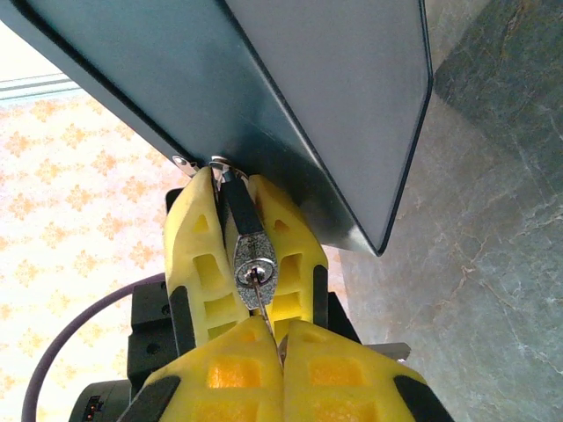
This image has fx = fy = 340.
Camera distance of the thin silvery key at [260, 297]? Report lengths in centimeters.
Estimated at 10.3 cm.
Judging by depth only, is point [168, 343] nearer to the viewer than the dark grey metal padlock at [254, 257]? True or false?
False
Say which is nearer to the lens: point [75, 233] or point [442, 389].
Point [442, 389] is the nearer one.
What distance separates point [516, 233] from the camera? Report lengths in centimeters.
Roughly 16.2 cm from the viewpoint.
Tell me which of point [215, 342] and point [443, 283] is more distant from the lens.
That's point [443, 283].
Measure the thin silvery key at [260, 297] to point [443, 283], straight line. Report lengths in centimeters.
About 18.9 cm, straight-line.
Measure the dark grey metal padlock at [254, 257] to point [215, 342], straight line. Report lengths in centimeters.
Estimated: 2.5 cm.
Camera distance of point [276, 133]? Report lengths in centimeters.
Roughly 9.7 cm from the viewpoint.
